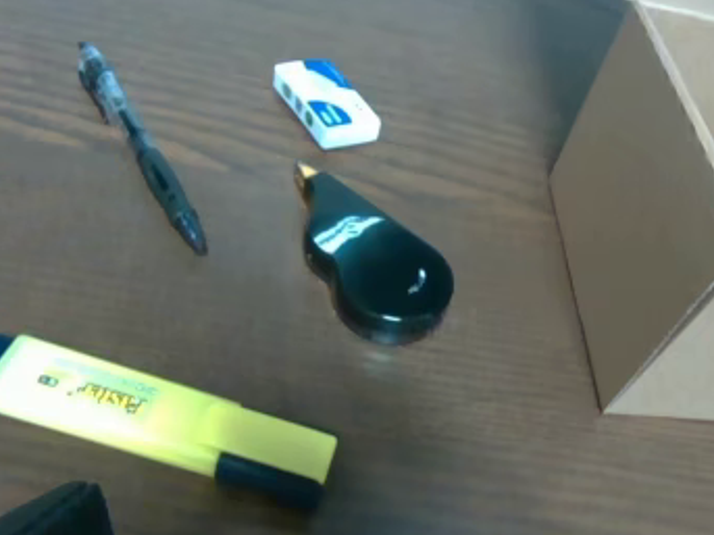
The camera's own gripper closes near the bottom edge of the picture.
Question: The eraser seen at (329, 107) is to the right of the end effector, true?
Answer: No.

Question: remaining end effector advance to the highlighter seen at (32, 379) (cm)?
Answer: 10.1 cm.

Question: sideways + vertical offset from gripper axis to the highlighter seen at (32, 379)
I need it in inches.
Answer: Left: 4.6 in, then down: 1.8 in.

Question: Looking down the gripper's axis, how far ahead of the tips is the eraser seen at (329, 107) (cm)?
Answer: 25.1 cm.

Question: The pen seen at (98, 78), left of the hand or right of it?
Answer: Left.

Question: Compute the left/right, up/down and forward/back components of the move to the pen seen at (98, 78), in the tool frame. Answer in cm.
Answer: Left: 14.5 cm, then up: 2.2 cm, then forward: 24.6 cm.

